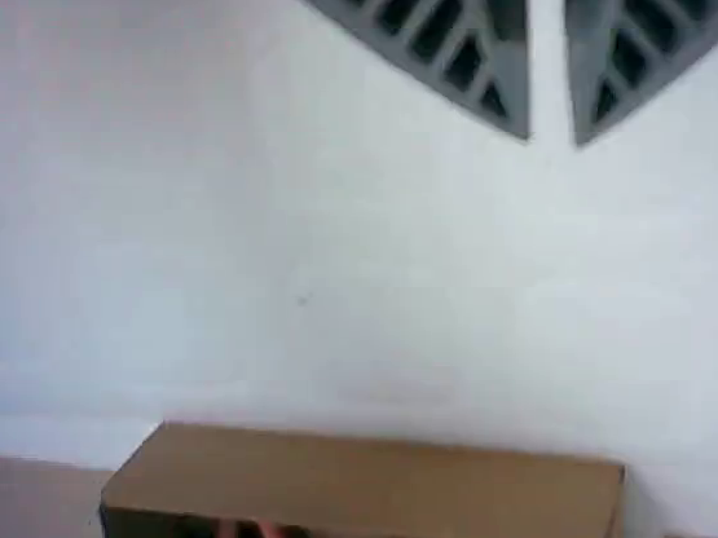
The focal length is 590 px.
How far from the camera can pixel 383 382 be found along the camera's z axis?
23.5 cm

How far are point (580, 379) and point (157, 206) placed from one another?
0.567 ft

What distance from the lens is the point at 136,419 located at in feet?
0.82

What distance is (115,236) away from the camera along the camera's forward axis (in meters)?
0.23

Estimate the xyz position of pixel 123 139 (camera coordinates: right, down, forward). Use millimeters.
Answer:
(-88, -49, 218)

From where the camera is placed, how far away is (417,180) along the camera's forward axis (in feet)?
0.68

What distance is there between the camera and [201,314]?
0.775 feet

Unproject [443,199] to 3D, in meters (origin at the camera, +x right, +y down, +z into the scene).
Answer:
(0.030, -0.024, 0.207)

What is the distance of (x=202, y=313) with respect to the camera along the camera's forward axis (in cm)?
23.6

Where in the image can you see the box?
(371, 495)

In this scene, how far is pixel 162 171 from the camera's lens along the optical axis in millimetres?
220

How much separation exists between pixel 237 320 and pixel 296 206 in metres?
0.05

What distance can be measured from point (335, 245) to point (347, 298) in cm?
2.2

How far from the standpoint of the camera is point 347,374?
9.28 inches

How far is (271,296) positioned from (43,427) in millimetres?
117
